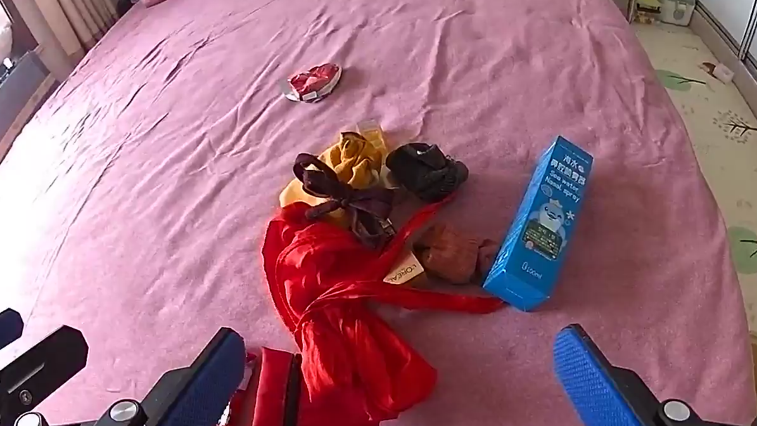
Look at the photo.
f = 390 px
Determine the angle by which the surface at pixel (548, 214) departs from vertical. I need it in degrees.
71 deg
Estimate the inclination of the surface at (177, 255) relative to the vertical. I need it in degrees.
90 deg
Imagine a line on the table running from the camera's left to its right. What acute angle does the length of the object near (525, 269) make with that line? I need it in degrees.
57 deg
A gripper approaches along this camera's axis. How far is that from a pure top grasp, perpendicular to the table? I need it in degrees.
38 deg
